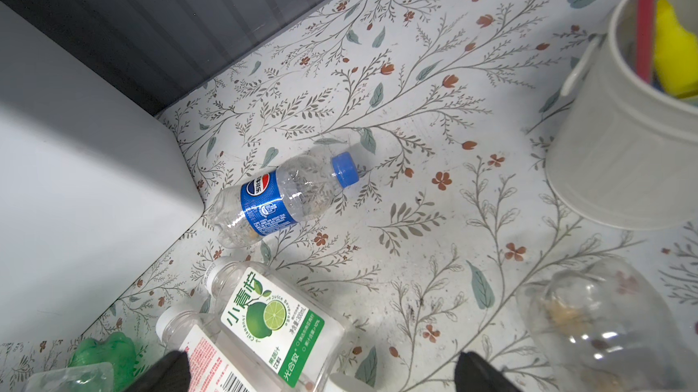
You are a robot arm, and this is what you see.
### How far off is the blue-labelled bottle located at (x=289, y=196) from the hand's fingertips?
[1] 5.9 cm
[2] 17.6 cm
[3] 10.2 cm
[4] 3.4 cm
2

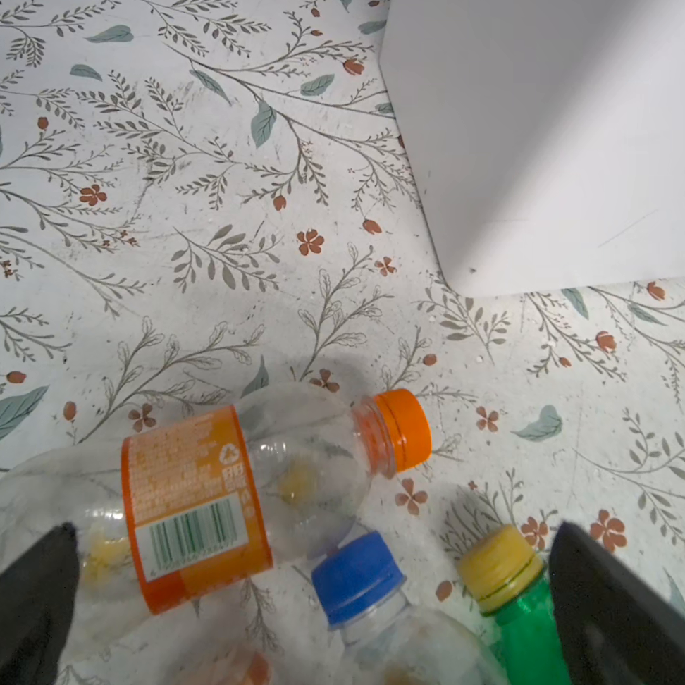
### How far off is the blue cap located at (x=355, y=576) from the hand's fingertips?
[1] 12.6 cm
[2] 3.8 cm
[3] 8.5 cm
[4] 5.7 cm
3

